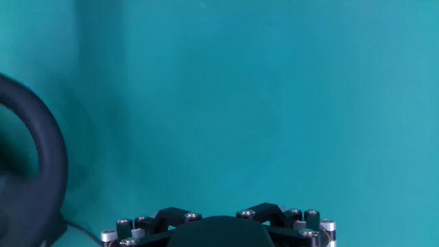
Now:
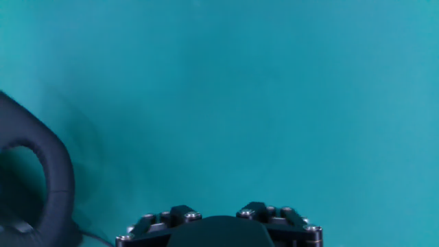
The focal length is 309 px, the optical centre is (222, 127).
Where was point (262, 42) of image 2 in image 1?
[272, 82]
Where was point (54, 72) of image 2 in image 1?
[60, 42]
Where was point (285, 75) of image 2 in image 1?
[283, 118]
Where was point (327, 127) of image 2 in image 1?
[306, 175]
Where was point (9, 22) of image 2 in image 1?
out of view
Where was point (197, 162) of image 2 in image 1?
[180, 173]
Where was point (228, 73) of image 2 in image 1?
[233, 99]
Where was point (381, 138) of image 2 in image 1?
[347, 198]
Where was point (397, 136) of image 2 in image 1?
[361, 200]
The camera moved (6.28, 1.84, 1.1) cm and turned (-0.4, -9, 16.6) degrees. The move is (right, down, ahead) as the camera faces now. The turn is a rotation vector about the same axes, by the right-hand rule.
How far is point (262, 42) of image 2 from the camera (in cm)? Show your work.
Match in image 1: (272, 82)
Lens distortion: small
Corrected for the turn = (272, 82) rotated by (0.4, 9, -16.6) degrees = (307, 58)
Disparity in x = 307 − 262 = 45 px
Pixels from centre = 307 − 222 = 85 px
Depth = (focal length × move right − pixels from centre × move ahead) / disparity = (309 × 6.28 − 85 × 1.1) / 45 = (1940.52 − 93.5) / 45 = 1847.02 / 45 = 41.0 cm
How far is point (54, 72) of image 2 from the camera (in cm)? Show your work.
Match in image 1: (60, 42)
Lens distortion: small
Corrected for the turn = (60, 42) rotated by (0.4, 9, -16.6) degrees = (101, 86)
Disparity in x = 101 − 54 = 47 px
Pixels from centre = 101 − 222 = -121 px
Depth = (focal length × move right − pixels from centre × move ahead) / disparity = (309 × 6.28 − (-121) × 1.1) / 47 = (1940.52 − (-133.1)) / 47 = 2073.62 / 47 = 44.1 cm
